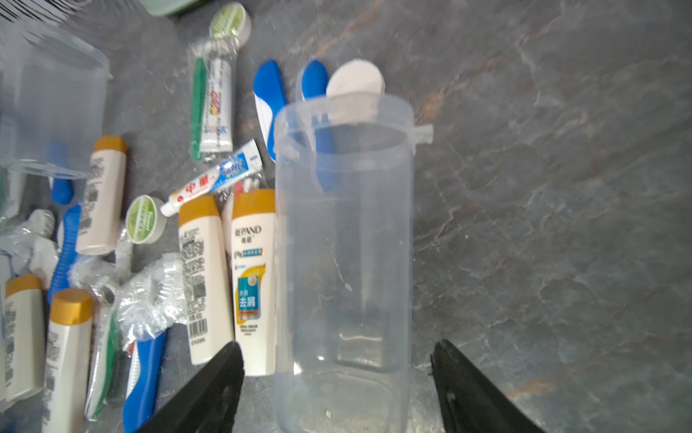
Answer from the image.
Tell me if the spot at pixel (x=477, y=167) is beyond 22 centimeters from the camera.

no

